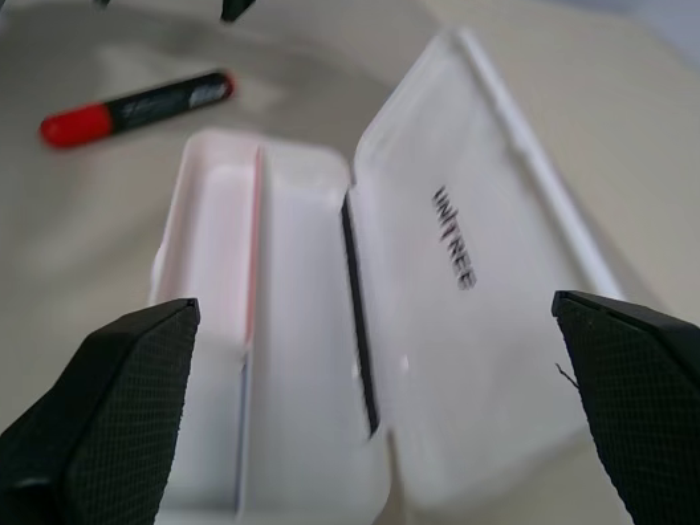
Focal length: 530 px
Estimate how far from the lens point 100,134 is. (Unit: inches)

Approx. 10.3in.

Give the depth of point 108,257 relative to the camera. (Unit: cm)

Approx. 21.5cm.

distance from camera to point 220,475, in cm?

Approx. 17.3cm.

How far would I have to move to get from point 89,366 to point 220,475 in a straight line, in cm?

Approx. 12.2cm.

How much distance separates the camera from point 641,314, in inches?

Approx. 3.2in.

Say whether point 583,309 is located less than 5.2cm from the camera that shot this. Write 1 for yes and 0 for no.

0

